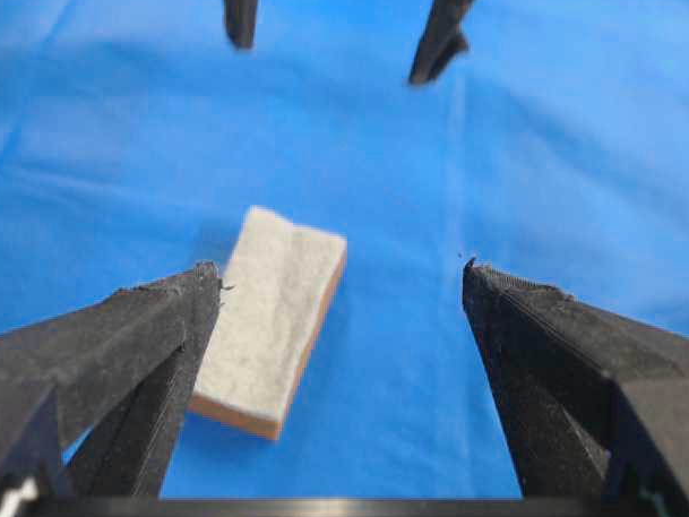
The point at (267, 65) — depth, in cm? 47.2 centimeters
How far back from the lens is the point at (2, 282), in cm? 36.6 centimeters
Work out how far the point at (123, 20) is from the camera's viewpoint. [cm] 47.1 centimeters
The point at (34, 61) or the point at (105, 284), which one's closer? the point at (105, 284)
